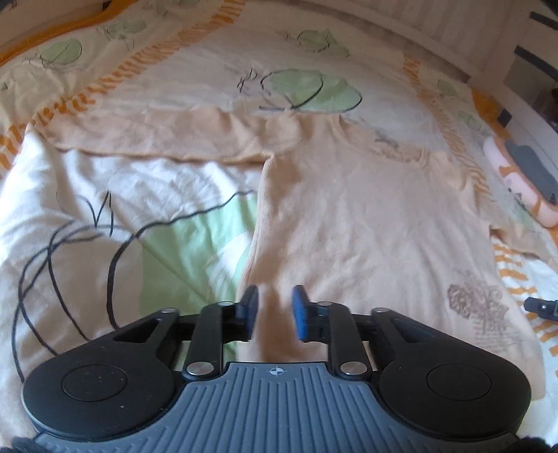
Point (x=130, y=226) from point (x=375, y=412), distance (centimeters)?
Around 22.2 cm
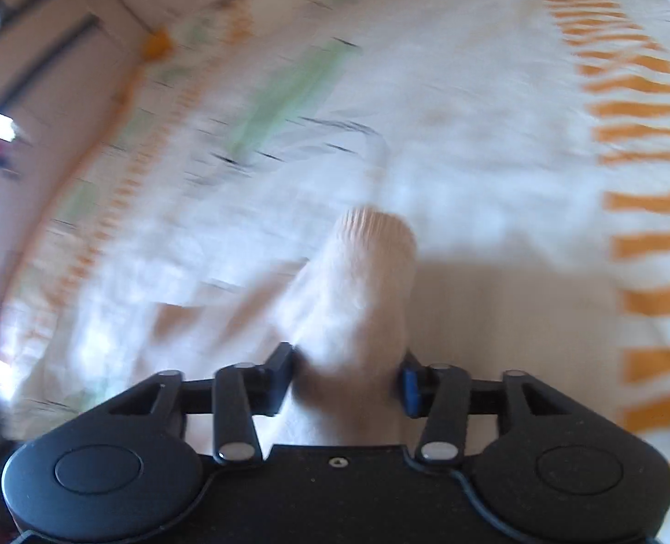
Point (x=496, y=279) from point (x=415, y=226), distance (centimeters)?
Around 6.3 cm
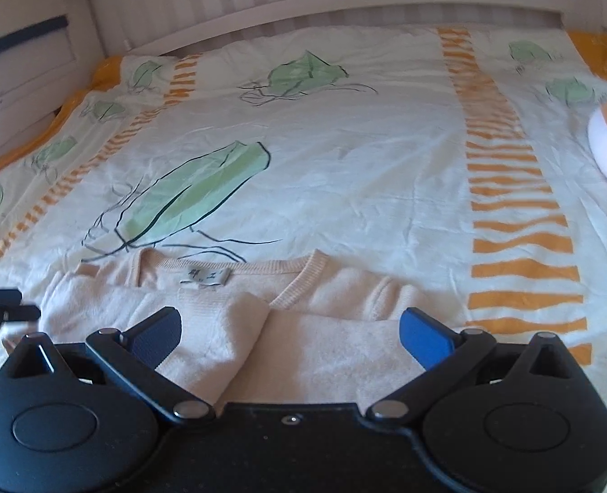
Point (x=96, y=57) from point (x=542, y=318), distance (centimeters)?
Around 165.5 cm
